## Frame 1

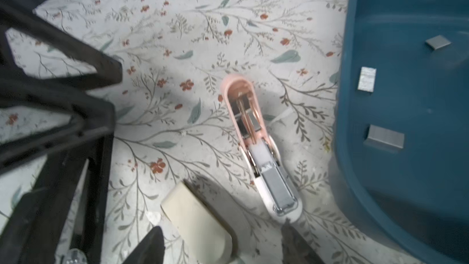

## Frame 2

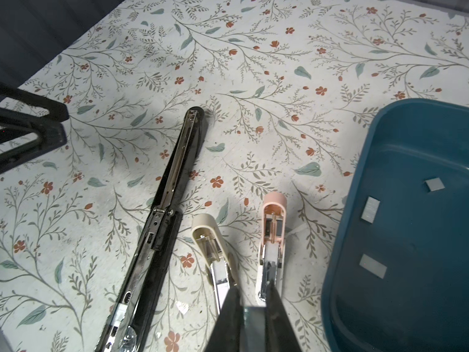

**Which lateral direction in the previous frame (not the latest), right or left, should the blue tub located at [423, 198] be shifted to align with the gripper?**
left

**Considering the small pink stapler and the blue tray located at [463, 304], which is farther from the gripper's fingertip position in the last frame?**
blue tray

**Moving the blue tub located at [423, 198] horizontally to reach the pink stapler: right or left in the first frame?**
left

